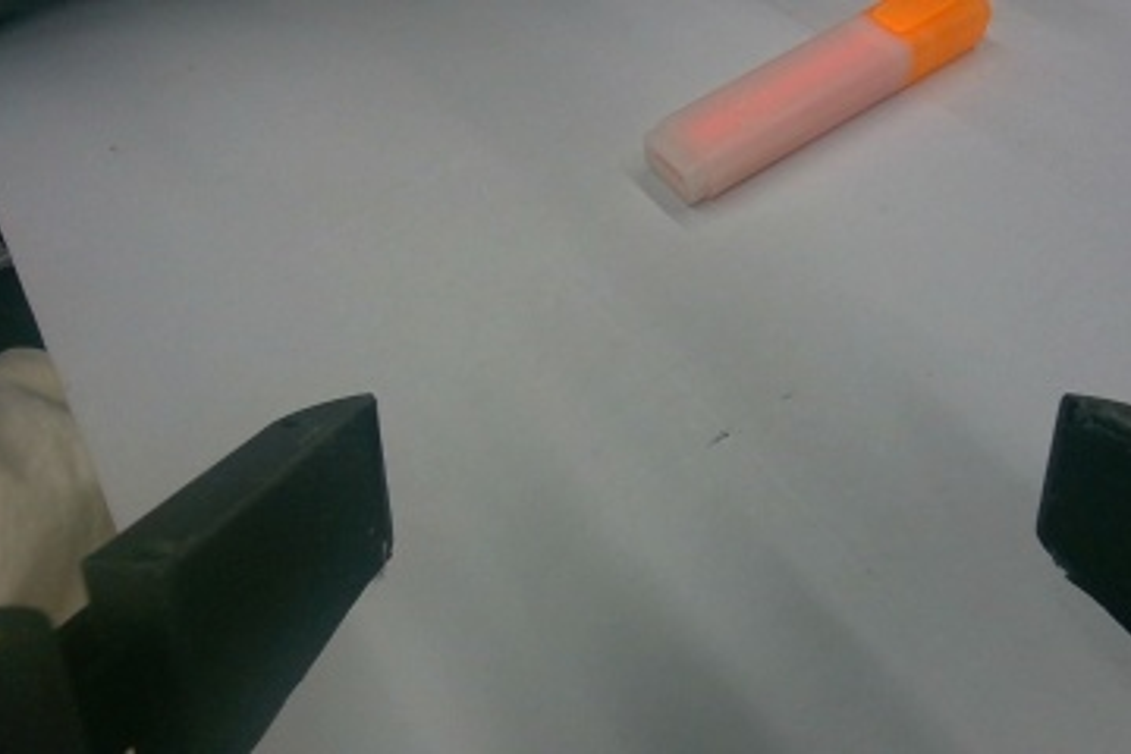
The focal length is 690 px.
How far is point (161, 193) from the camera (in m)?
0.210
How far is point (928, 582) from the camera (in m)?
0.137
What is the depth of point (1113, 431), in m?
0.075
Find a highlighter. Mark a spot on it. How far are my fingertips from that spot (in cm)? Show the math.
Where the fingertips would meet: at (706, 415), depth ≈ 11.2 cm
Highlighter: at (812, 98), depth ≈ 19.0 cm
Ahead = object depth − fingertip depth = 19.0 − 11.2 = 7.8 cm
Right of the fingertips ≈ 3.6 cm
Down from the fingertips ≈ -8.4 cm
Straight-line distance = √(ahead² + right² + down²) = √(7.8² + 3.6² + (-8.4)²) = 12.0 cm
